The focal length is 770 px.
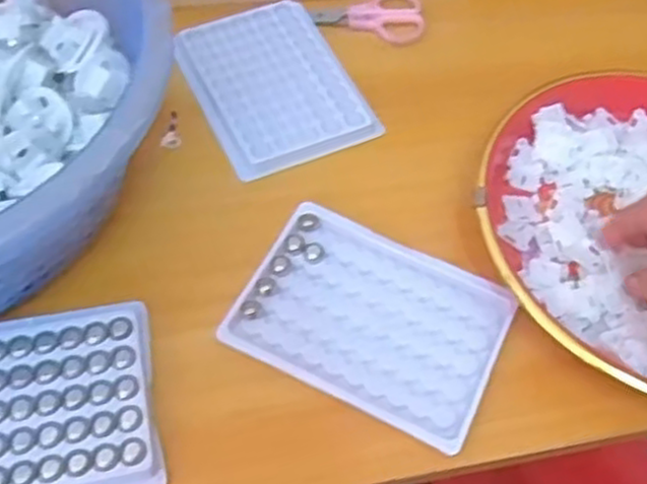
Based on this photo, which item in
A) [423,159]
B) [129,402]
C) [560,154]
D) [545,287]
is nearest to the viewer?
[129,402]

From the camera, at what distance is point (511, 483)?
80.3 cm

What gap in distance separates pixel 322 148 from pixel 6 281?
0.195 meters

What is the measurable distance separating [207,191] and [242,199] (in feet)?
0.069

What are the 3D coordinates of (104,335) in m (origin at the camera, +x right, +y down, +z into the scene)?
(-0.105, 0.045, 0.371)

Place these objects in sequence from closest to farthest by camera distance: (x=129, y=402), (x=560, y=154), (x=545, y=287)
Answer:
(x=129, y=402)
(x=545, y=287)
(x=560, y=154)

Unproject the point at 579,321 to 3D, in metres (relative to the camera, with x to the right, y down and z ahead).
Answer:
(0.131, 0.040, 0.390)

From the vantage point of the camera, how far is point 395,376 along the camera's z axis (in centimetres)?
37.9

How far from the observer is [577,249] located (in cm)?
41.6

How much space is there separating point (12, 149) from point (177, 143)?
10.6 centimetres

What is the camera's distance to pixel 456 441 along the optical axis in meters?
0.355

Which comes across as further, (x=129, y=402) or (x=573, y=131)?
(x=573, y=131)

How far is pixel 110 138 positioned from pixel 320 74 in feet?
0.642

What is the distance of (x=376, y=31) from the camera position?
1.687ft

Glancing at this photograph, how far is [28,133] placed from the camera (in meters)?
0.378

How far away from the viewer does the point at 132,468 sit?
1.104 ft

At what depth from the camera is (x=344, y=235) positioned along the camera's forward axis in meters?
0.419

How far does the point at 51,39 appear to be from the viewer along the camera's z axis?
39.5 centimetres

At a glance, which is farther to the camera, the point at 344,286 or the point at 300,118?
the point at 300,118

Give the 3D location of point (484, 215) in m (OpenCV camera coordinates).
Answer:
(0.086, -0.014, 0.405)

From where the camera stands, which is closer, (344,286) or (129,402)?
(129,402)

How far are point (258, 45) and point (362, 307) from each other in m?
0.198

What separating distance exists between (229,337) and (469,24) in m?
0.281
